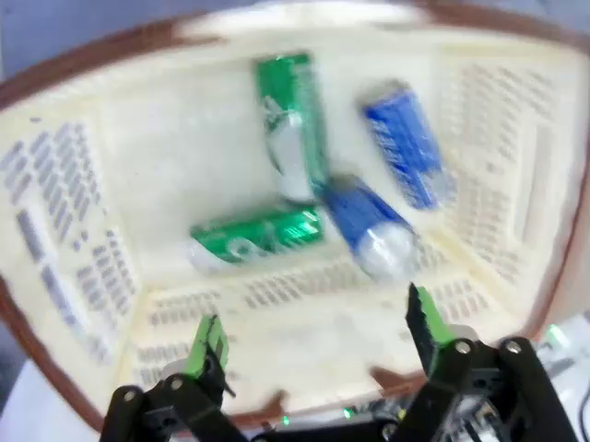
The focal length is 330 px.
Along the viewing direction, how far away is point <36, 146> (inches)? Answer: It's 7.3 inches away.
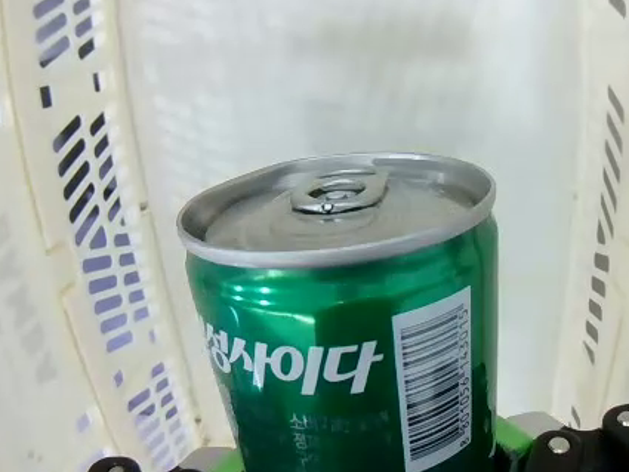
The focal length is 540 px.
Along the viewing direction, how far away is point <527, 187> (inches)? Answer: It's 9.9 inches away.
